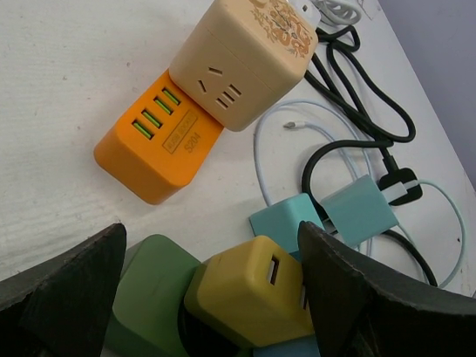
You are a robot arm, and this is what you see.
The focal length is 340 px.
Does a tool sliding straight from the yellow cube-shaped plastic plug to the green plastic power strip move toward the image's left edge?
Options: yes | no
yes
Which side of the frame should the arm head for if it wants to avoid the green plastic power strip: left or right?
Options: left | right
right
